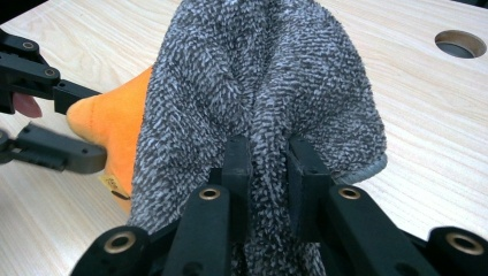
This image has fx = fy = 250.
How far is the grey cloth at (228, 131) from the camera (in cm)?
9.8
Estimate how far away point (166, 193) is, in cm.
9.1
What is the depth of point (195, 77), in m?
0.095
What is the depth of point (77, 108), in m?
0.153
